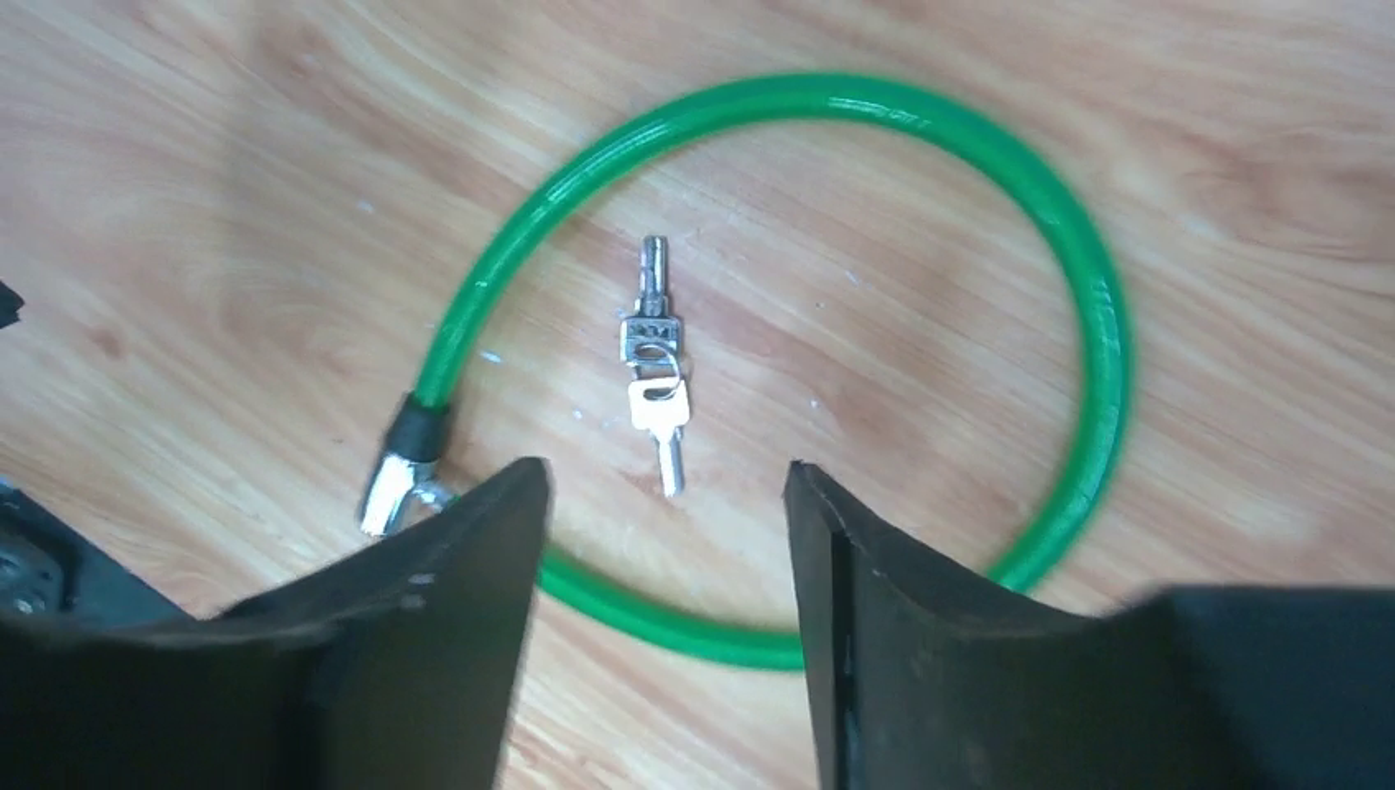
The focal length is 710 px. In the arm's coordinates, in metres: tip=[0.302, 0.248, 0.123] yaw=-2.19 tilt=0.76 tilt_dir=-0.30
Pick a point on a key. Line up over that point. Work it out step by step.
Key: at (660, 412)
Spot straight below the gripper: (747, 406)
Offset right in the picture ≈ -0.029 m
Offset up in the picture ≈ -0.002 m
Picture right, in the arm's axes = (cos(yaw), sin(yaw)) = (cos(-2.19), sin(-2.19)) = (-0.580, -0.814)
Picture up, in the arm's axes = (-sin(yaw), cos(yaw)) = (0.814, -0.580)
Move = offset right · picture right + offset up · picture up = -0.029 · (-0.580, -0.814) + (-0.002) · (0.814, -0.580) = (0.015, 0.025) m
New position = tip + move = (0.302, 0.248) + (0.015, 0.025) = (0.317, 0.273) m
Length of the move = √(0.015² + 0.025²) = 0.029 m
Lined up to begin with (within 0.02 m)? 0.029 ≥ 0.02, so no
